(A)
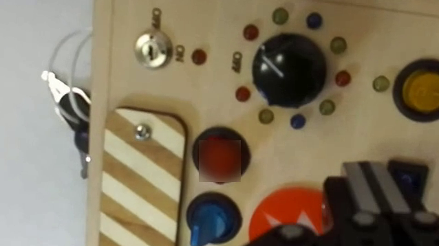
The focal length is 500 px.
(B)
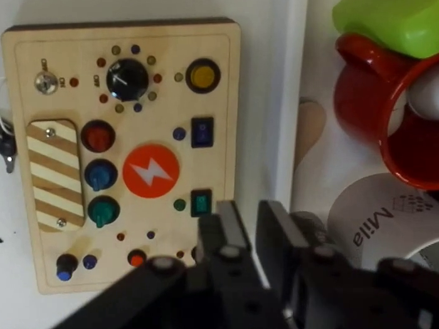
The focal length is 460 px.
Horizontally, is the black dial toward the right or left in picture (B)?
left
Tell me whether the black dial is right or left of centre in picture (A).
right
